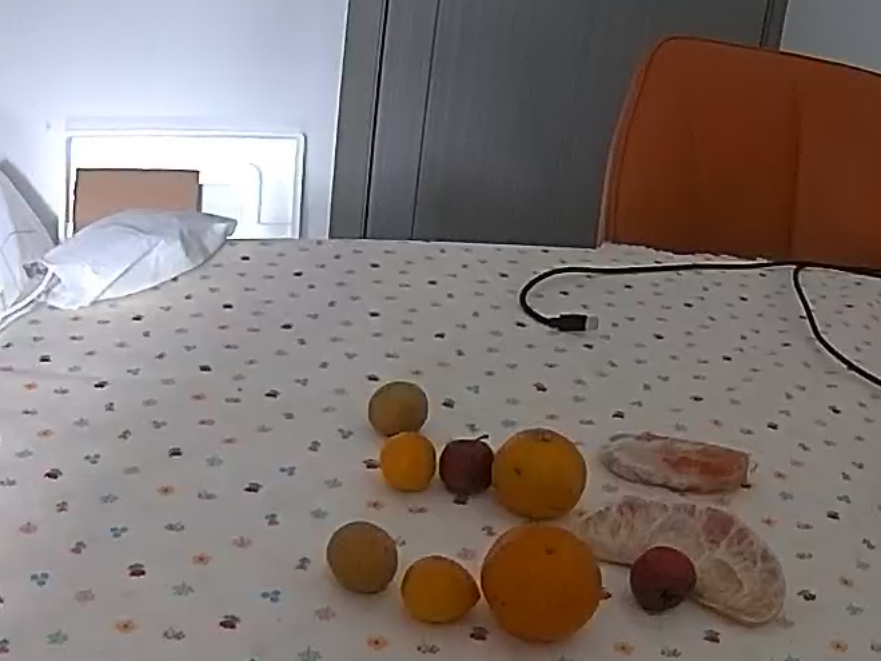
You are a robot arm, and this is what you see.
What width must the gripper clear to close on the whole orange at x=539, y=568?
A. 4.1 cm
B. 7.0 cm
A.
